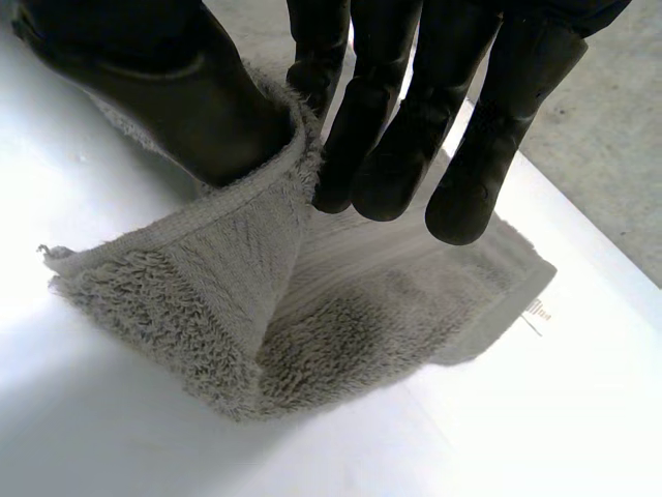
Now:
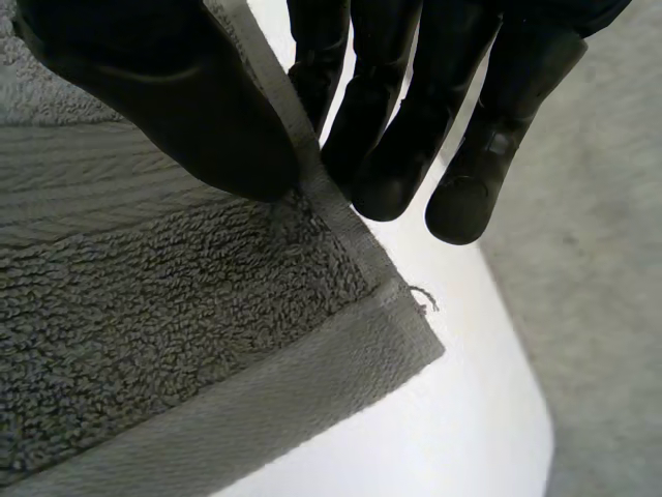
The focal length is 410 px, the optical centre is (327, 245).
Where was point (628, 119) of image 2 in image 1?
out of view
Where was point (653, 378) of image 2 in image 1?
out of view
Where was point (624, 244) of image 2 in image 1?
out of view
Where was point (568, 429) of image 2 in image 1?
out of view
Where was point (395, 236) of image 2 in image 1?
[538, 241]
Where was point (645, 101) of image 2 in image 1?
out of view
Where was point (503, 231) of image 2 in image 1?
[621, 211]
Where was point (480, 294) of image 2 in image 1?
[624, 273]
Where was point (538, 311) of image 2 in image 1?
out of view
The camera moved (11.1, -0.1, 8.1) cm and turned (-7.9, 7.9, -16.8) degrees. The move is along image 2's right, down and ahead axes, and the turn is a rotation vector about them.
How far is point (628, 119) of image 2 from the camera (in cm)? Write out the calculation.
Same point in image 1: out of view, so can't triangulate
Depth by eye ≈ 44.6 cm
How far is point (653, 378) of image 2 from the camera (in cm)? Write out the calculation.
Same point in image 1: out of view, so can't triangulate
Depth by eye ≈ 48.0 cm
